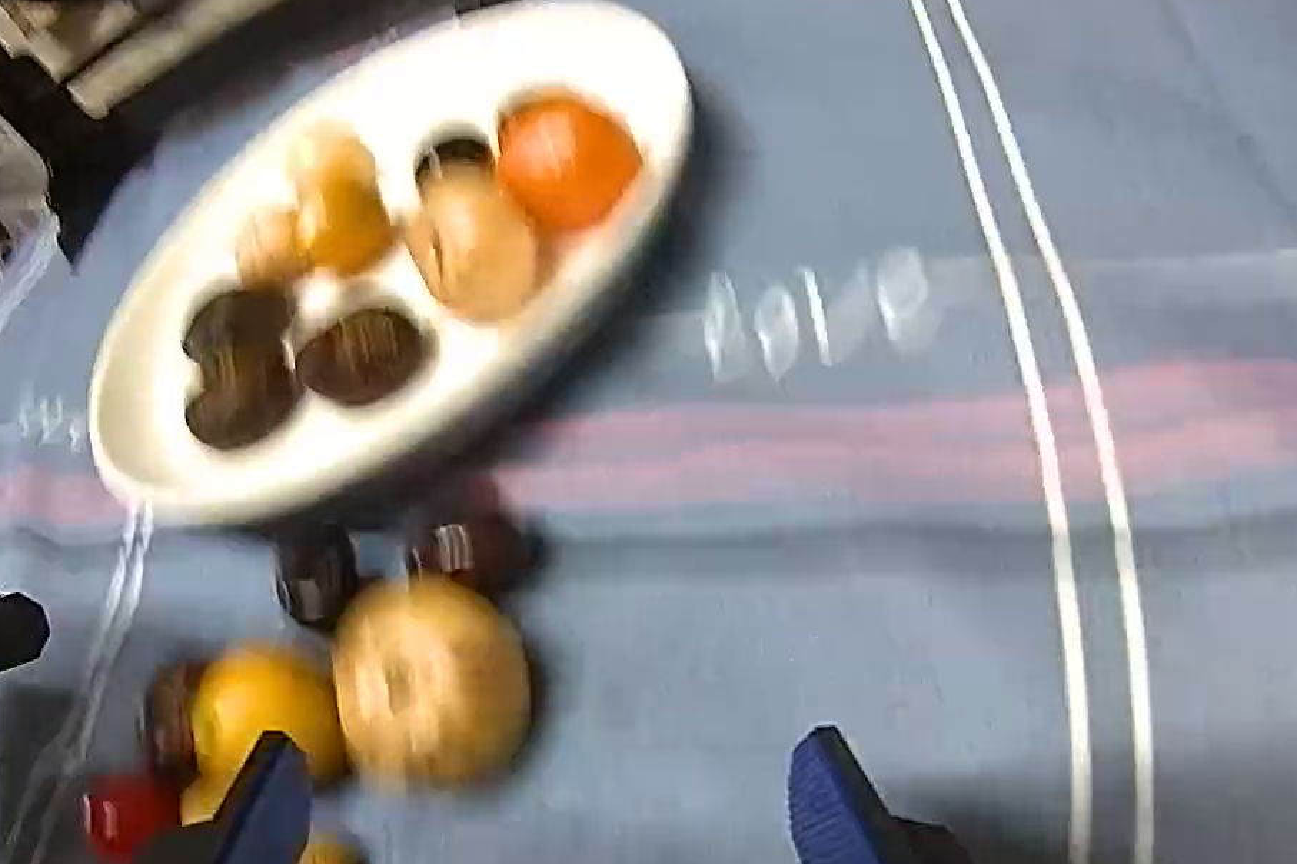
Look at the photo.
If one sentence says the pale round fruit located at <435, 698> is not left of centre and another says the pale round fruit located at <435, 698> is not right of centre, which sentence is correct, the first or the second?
the second
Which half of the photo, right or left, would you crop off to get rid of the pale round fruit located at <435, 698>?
left
